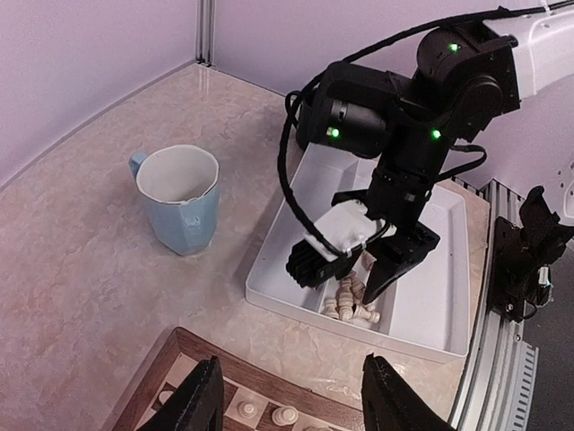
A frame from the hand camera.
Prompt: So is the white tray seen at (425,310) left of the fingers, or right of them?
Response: Going by the photo, right.

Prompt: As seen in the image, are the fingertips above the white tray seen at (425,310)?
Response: No.

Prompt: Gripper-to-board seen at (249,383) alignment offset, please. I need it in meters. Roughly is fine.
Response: Move the gripper 0.04 m left and 0.17 m down.

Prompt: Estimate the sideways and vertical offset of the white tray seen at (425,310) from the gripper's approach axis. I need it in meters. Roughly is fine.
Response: The alignment correction needed for the white tray seen at (425,310) in the end effector's frame is 0.17 m right and 0.18 m down.

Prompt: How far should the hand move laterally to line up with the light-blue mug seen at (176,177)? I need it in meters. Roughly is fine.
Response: Roughly 0.12 m left for the light-blue mug seen at (176,177).

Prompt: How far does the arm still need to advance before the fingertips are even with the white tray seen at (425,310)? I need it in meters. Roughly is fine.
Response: Roughly 0.21 m.

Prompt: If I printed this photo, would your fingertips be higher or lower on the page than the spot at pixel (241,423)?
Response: In the photo, the fingertips appear higher than the spot at pixel (241,423).

